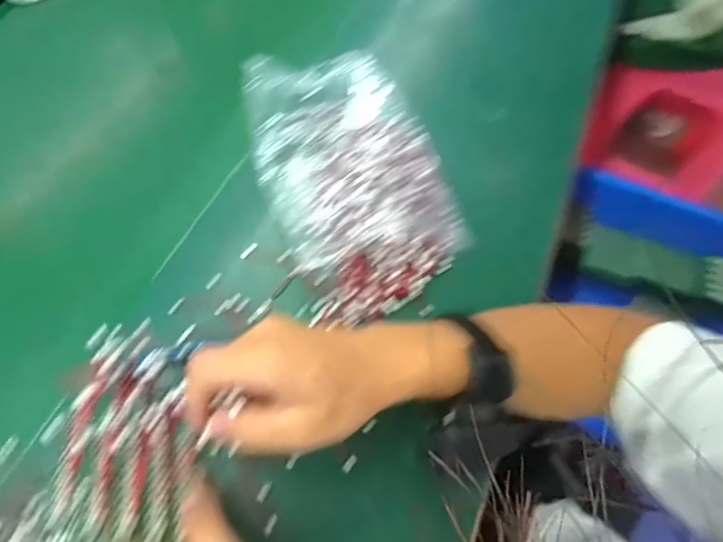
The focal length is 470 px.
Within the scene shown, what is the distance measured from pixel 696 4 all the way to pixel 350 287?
1006 mm

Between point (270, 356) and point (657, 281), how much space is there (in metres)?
0.780

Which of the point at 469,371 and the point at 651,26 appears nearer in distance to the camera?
the point at 469,371

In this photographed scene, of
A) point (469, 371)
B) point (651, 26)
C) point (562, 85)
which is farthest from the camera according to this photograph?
point (562, 85)

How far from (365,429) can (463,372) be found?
0.309 feet

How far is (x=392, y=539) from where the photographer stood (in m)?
0.328

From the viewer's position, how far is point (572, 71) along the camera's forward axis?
1225mm

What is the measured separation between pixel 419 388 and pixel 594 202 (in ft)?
2.583

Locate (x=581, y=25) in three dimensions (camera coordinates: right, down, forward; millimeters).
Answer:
(509, -577, 1144)

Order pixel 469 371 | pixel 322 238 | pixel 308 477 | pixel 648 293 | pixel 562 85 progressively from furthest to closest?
pixel 562 85 > pixel 648 293 > pixel 322 238 > pixel 308 477 > pixel 469 371

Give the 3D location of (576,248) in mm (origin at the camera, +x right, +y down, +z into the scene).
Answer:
(354, -40, 831)

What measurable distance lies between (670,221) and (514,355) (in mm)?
577

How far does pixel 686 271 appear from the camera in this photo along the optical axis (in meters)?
0.838

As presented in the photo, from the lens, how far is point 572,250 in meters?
0.831

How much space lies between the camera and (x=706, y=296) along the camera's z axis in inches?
31.93

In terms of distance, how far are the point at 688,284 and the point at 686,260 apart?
0.159 ft

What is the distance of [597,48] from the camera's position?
3.777ft

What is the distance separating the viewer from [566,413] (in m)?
0.457

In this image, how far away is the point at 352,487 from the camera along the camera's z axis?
0.337 m

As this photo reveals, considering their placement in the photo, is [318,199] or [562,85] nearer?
[318,199]

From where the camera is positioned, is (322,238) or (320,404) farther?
(322,238)

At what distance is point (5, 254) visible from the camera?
0.646m

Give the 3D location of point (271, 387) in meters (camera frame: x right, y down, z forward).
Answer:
(-0.049, 0.063, 0.256)
